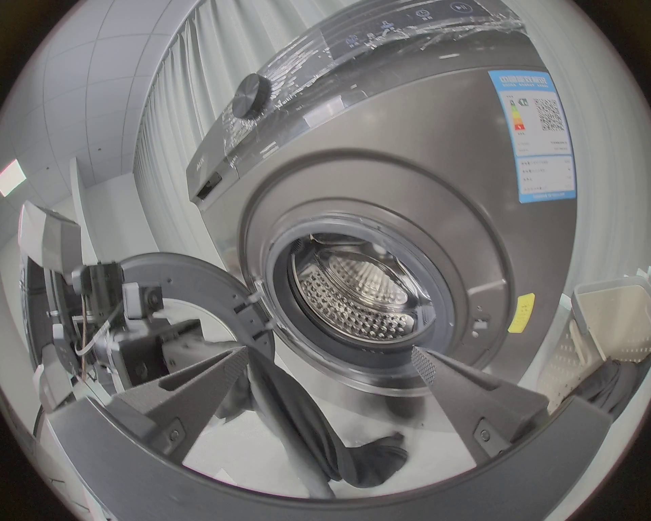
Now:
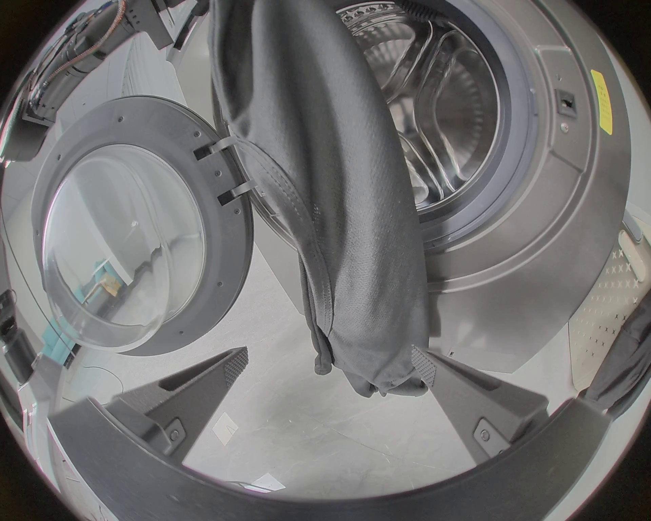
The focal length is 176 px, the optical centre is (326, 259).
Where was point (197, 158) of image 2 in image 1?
[236, 312]
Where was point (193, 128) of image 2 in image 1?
[231, 292]
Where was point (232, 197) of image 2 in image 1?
[261, 334]
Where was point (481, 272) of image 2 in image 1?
[424, 389]
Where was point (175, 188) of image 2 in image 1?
[222, 332]
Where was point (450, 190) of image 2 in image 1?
[423, 297]
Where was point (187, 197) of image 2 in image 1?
[230, 336]
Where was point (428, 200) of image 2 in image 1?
[407, 304]
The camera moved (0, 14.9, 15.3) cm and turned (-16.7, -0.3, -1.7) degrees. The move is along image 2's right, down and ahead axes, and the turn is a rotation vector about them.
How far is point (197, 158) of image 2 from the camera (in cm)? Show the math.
Same point in image 1: (236, 312)
Lens distortion: too large to triangulate
Estimated depth ≈ 19.6 cm
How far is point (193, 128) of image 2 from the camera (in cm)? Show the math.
Same point in image 1: (231, 292)
Lens distortion: too large to triangulate
Estimated depth ≈ 17.5 cm
